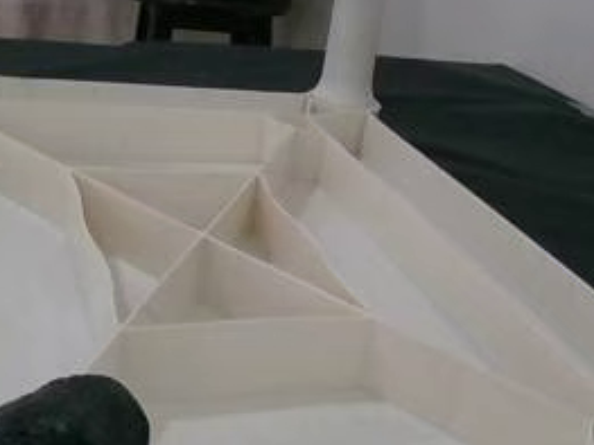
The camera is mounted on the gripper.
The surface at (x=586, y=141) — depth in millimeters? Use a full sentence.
In camera coordinates, the surface at (x=586, y=141) has a depth of 804 mm.
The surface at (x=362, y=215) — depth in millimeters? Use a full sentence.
In camera coordinates, the surface at (x=362, y=215) has a depth of 530 mm.
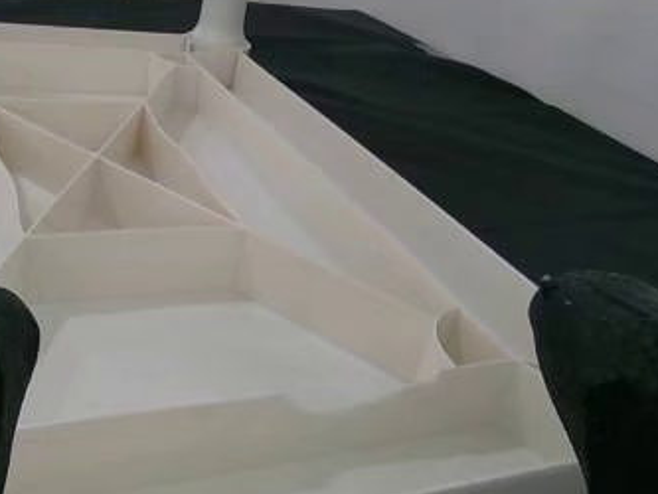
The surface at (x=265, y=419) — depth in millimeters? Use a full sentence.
In camera coordinates, the surface at (x=265, y=419) has a depth of 247 mm.
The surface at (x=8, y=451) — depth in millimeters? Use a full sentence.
In camera coordinates, the surface at (x=8, y=451) has a depth of 90 mm.
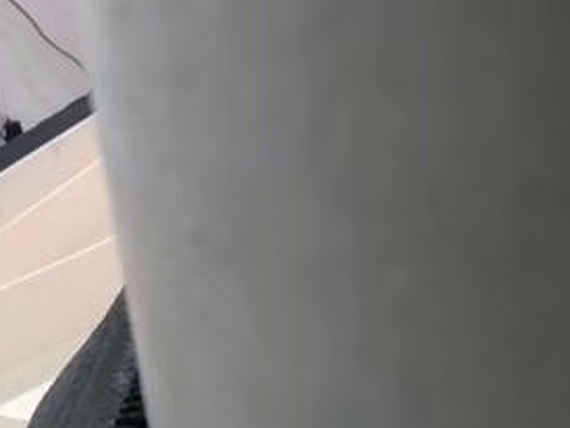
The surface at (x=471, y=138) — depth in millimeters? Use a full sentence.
In camera coordinates, the surface at (x=471, y=138) has a depth of 47 mm.
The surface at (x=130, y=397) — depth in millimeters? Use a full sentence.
In camera coordinates, the surface at (x=130, y=397) has a depth of 74 mm.
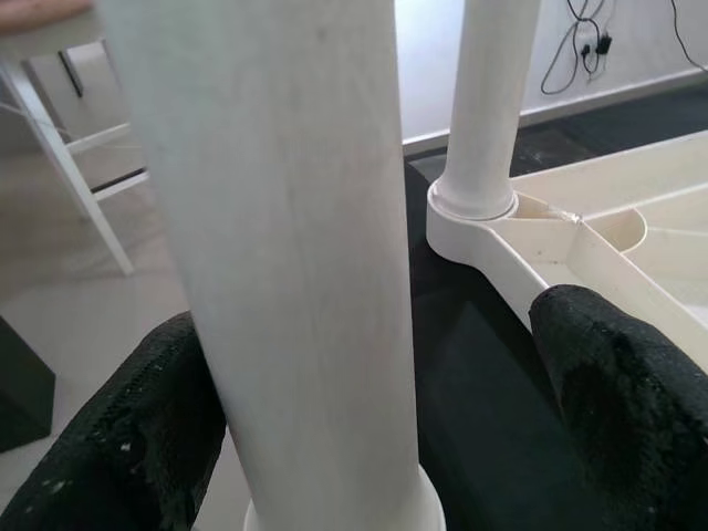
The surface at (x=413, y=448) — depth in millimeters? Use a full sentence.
In camera coordinates, the surface at (x=413, y=448) has a depth of 92 mm.
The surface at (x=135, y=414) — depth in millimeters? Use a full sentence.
In camera coordinates, the surface at (x=135, y=414) has a depth of 64 mm.
